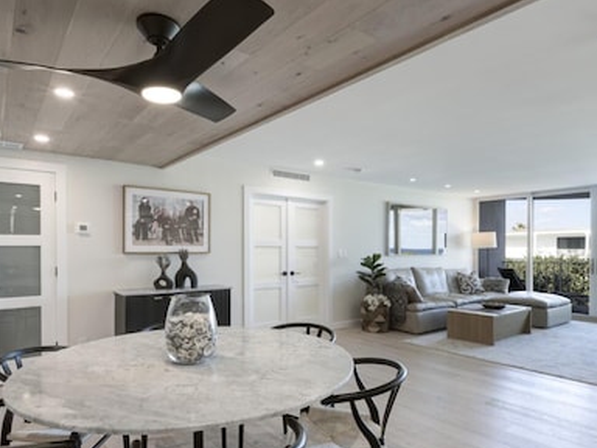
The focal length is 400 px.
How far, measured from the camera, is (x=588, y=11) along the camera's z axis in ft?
6.72

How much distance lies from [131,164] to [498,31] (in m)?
3.63

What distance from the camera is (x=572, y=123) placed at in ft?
12.4

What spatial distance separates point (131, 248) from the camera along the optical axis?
4.33 m

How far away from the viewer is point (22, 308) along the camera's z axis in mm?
3711

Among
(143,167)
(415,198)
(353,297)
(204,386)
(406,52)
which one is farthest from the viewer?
(415,198)

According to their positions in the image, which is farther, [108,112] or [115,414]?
[108,112]

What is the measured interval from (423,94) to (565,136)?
2.08 meters

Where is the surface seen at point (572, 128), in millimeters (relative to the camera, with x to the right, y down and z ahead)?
(2546, -870, 3928)

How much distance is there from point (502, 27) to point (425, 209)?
5921mm

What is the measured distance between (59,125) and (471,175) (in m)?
5.44

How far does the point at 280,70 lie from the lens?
2194 mm

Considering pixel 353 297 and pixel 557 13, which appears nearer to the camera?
pixel 557 13

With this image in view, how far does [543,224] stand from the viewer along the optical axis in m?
8.22

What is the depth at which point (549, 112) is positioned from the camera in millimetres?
3475

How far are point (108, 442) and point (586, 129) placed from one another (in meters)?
4.83

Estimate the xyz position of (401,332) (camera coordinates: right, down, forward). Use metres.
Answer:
(1.55, 1.66, 6.05)

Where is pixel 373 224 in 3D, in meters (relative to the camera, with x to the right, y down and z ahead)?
(1.28, 0.04, 6.98)

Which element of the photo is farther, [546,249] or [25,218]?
[546,249]

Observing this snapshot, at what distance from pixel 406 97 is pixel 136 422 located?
9.21 ft

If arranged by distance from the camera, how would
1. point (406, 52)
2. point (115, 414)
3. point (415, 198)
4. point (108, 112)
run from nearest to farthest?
point (115, 414) < point (406, 52) < point (108, 112) < point (415, 198)

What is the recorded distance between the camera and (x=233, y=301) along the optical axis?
5.11 meters

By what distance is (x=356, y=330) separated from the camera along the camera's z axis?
6232 mm
